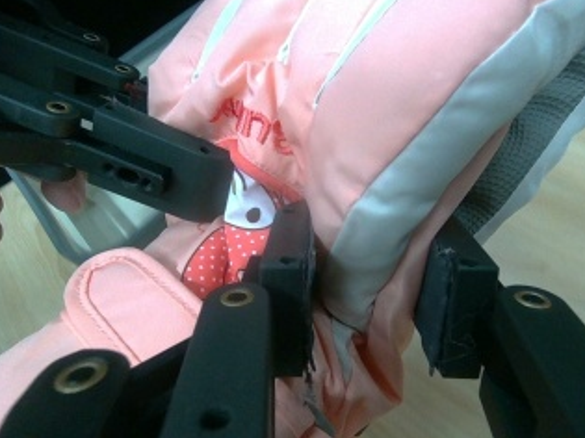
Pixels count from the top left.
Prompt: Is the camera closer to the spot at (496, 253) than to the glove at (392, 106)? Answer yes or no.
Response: no

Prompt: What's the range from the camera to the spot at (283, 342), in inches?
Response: 3.0 in.

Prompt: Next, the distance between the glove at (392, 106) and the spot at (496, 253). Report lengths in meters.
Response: The distance is about 0.230 m.

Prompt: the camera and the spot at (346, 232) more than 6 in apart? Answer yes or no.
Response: no

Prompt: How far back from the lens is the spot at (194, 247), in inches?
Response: Close to 4.0 in.

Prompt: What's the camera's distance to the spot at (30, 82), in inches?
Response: Approximately 5.3 in.

